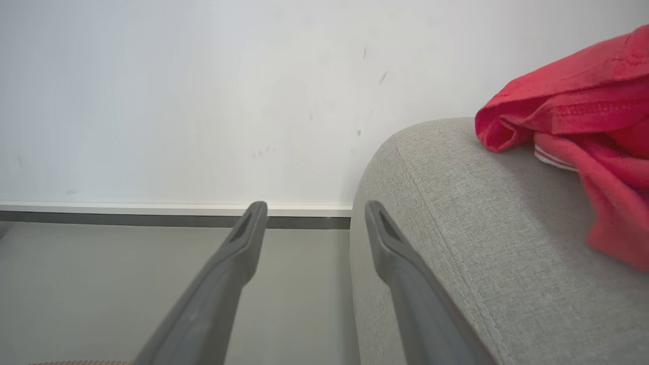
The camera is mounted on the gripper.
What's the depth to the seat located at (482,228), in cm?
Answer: 15.7 cm
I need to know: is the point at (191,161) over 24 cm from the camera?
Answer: yes
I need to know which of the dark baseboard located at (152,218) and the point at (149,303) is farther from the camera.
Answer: the dark baseboard located at (152,218)
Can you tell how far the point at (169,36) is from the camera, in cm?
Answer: 37.8 cm
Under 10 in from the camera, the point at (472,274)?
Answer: yes
